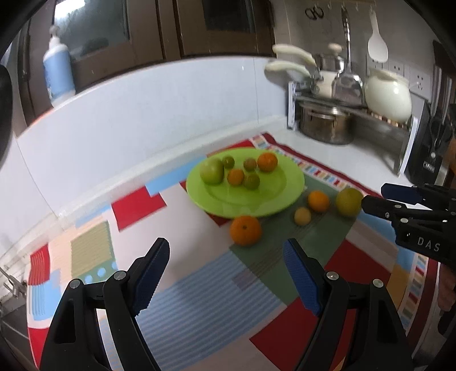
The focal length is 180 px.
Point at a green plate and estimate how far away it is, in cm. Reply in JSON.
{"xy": [281, 187], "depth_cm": 30.3}
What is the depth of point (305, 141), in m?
0.468
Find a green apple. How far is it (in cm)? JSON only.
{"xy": [211, 169], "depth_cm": 31.0}
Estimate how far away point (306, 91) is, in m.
0.461
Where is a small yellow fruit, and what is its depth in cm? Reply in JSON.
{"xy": [303, 215], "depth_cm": 23.0}
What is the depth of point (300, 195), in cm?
26.6
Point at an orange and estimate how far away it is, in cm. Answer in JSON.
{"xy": [246, 232], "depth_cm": 20.8}
